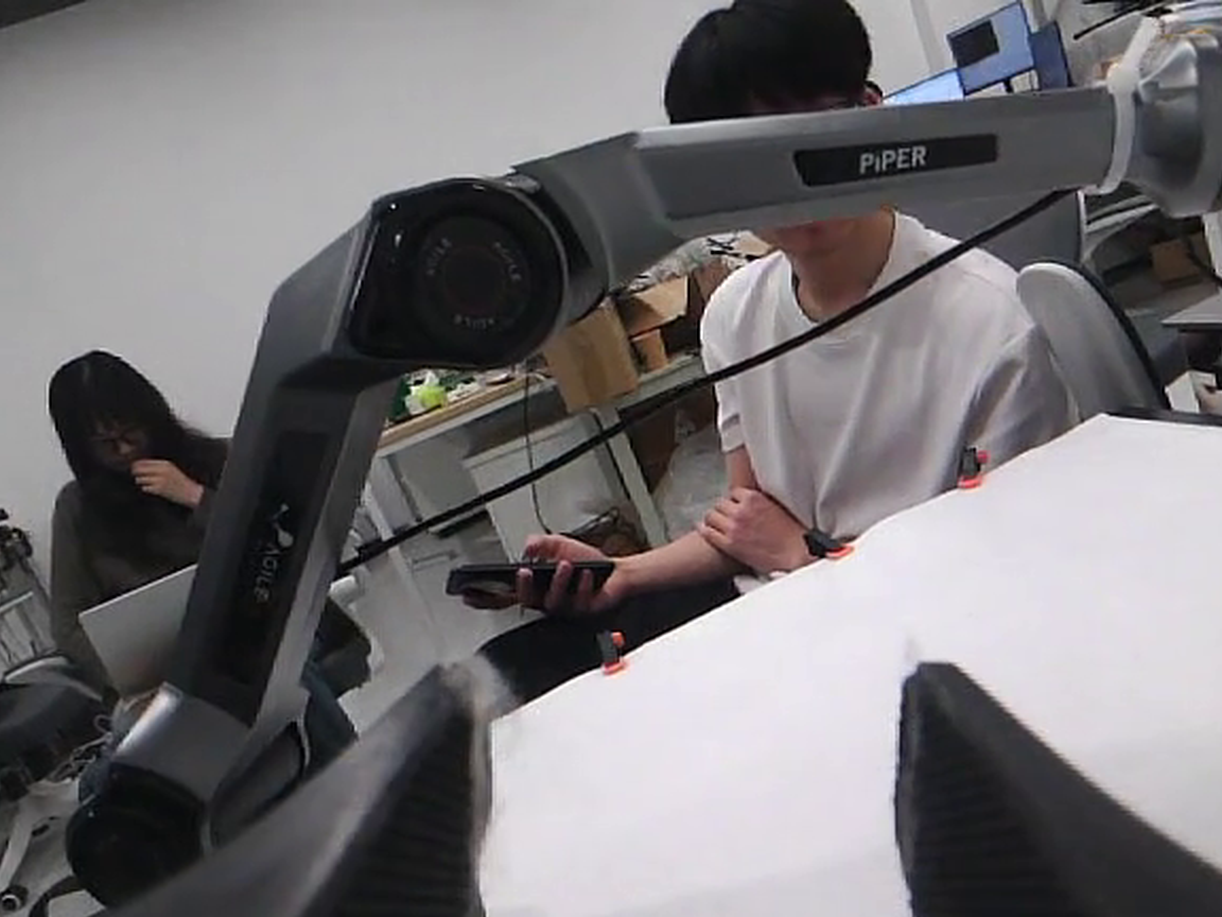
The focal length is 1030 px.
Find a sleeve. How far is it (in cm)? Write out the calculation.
Location: (1023, 404)
Opposite edges: (970, 419), (1059, 374)
Size in pixels = √((1059 - 970)² + (419 - 374)²) = 100 px
Actual size ≈ 8.3 cm
Depth = focal length · actual size / size in pixels = 1030 · 8.3 / 100 = 85.5 cm
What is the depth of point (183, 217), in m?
3.583
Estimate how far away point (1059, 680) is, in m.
0.524
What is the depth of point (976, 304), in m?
0.924
